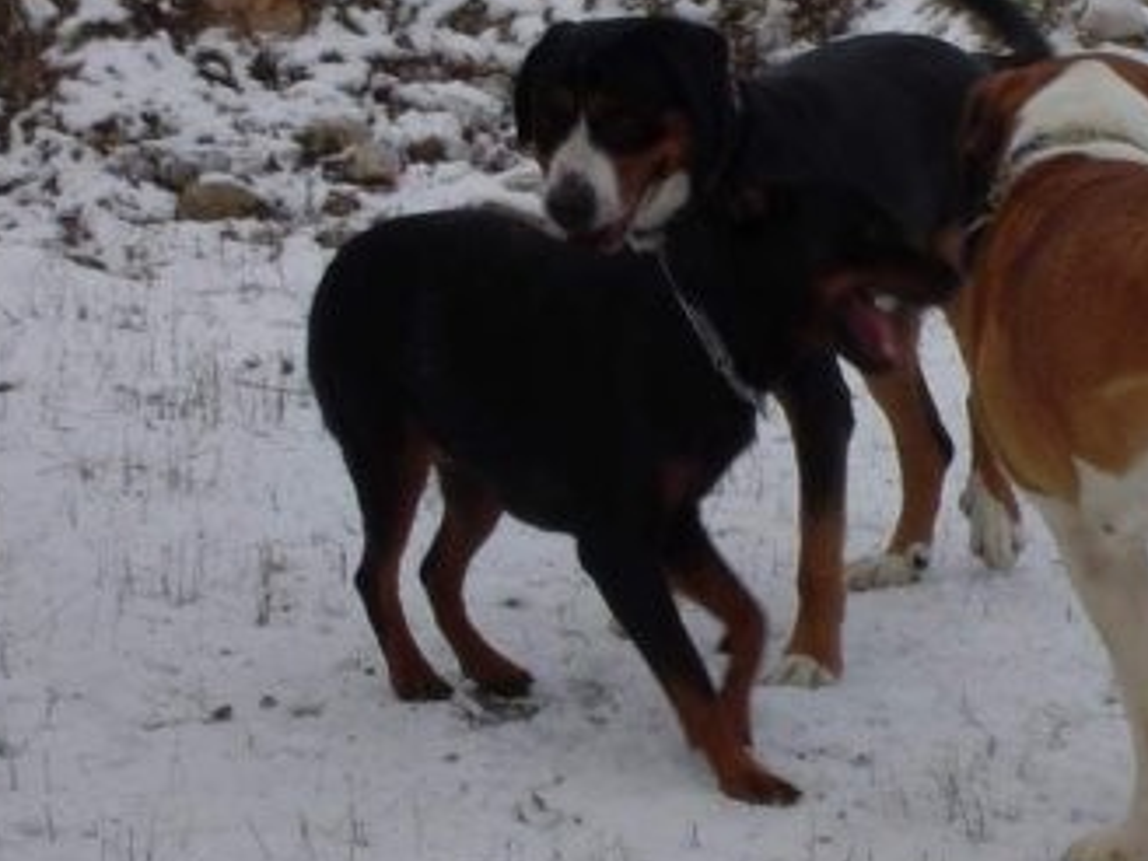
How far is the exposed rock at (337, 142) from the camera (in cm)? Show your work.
Opposite edges: (300, 152), (367, 124)
Physical size: about 29.5 cm
Size in pixels = sqrt((367 - 300)^2 + (152 - 124)^2) = 73 px
Focal length: about 2850 px
Distance = focal length * physical size / size in pixels = 2850 * 29.5 / 73 = 1151.7 cm
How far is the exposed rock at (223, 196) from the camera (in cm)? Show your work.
Opposite edges: (175, 203), (268, 203)
Physical size: about 36.1 cm
Size in pixels = 268 - 175 = 93 px
Distance = focal length * physical size / size in pixels = 2850 * 36.1 / 93 = 1106.3 cm
